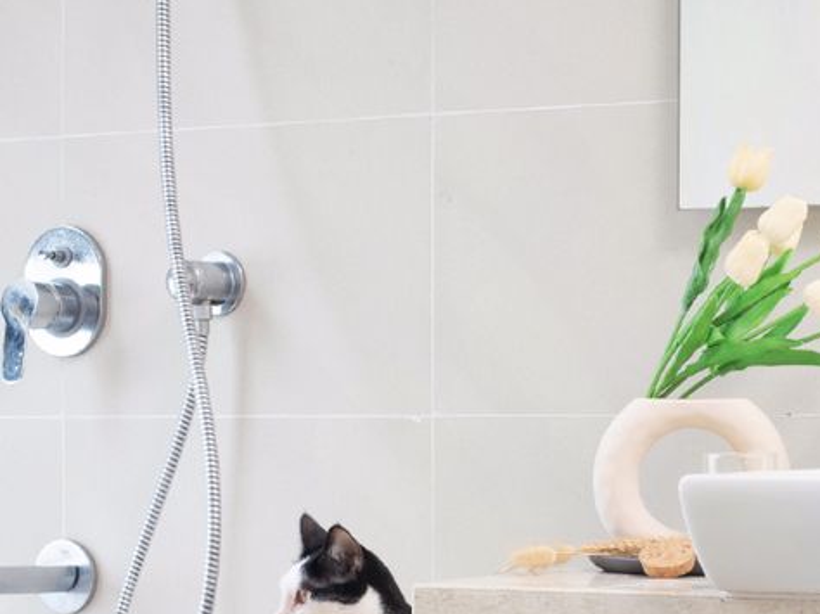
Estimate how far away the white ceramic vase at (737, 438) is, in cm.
207.2
